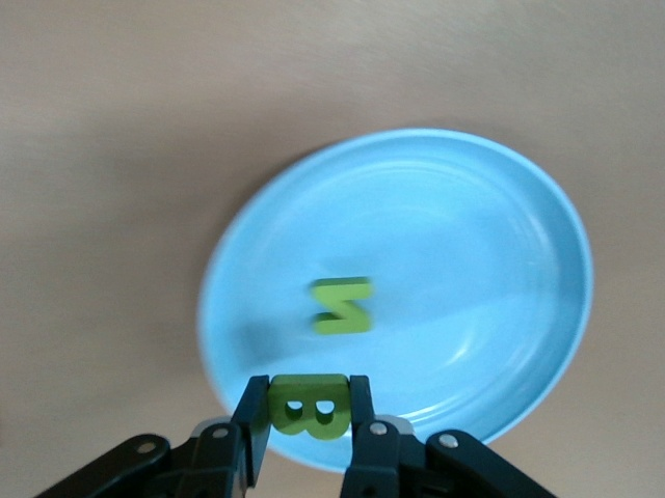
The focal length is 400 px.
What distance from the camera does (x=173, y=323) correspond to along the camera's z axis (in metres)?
0.21

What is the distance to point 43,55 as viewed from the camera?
165mm

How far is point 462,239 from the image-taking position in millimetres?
211

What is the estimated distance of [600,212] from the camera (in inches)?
8.60

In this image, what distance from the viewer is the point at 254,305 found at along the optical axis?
206mm

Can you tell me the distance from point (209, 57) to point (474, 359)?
0.21 meters

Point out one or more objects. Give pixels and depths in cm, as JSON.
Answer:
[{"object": "blue plate", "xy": [447, 229], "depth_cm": 20.8}]

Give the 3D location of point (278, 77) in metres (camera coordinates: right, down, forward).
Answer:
(-0.025, -0.077, 0.177)

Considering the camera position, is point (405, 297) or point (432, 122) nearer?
point (432, 122)

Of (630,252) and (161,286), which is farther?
(630,252)

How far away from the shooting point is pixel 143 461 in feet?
0.34

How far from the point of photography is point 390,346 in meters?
0.23

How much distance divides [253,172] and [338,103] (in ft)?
0.17

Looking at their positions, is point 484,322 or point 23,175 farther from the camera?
point 484,322

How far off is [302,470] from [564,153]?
9.75 inches

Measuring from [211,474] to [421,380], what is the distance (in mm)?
168

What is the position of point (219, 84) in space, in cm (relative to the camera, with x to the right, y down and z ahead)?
(-5.1, -7.3, 17.6)

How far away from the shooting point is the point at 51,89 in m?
0.17
